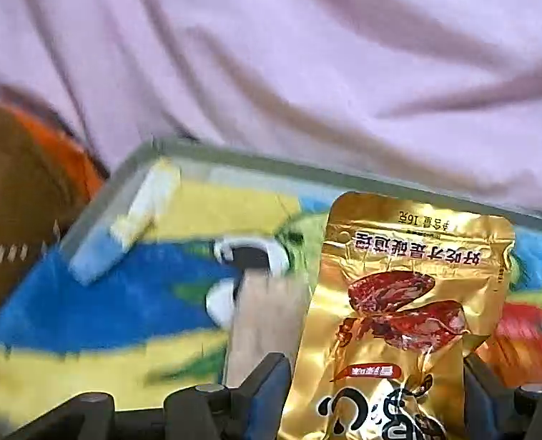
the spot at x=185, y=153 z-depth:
39.2 centimeters.
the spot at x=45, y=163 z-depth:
32.5 centimeters.
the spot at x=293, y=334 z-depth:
26.1 centimeters.
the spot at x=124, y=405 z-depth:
25.3 centimeters.
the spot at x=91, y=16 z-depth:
34.8 centimeters.
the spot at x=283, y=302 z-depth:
27.7 centimeters.
